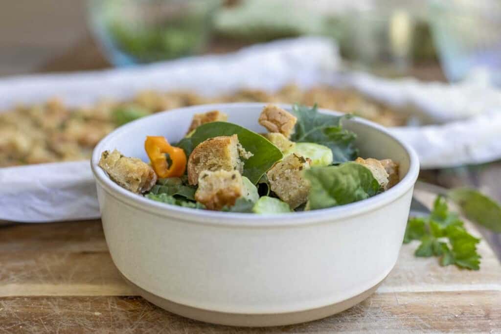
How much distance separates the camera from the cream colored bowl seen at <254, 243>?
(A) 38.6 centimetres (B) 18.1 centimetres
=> A
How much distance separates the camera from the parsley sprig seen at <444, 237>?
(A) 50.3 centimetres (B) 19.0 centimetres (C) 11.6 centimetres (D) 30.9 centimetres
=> A
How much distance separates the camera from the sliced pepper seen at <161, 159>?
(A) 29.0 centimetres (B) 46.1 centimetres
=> B
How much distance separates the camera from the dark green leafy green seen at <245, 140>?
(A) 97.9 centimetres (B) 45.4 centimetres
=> B
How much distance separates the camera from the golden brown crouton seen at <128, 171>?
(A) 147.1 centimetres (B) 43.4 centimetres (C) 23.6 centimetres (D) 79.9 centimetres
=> B
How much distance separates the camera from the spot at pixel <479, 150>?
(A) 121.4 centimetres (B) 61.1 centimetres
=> B
